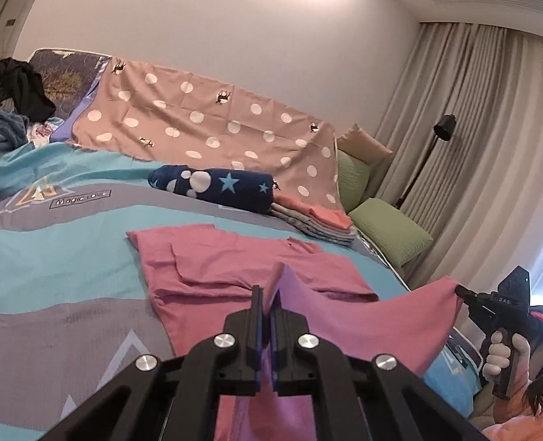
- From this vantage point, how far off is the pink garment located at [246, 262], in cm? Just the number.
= 41.4
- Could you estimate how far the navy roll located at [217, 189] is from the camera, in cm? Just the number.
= 65.7
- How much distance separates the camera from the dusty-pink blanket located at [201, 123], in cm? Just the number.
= 113.8
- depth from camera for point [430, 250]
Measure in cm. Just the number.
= 132.6
